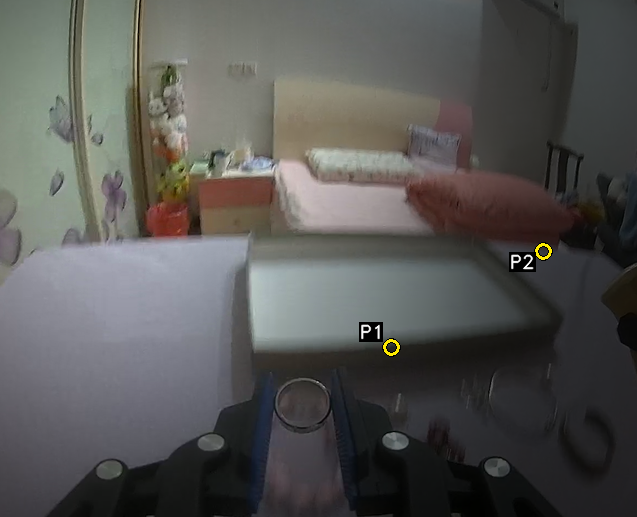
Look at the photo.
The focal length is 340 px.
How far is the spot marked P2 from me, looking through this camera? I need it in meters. 0.535 m.
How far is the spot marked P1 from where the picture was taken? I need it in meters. 0.246 m.
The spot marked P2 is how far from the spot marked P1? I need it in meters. 0.478 m.
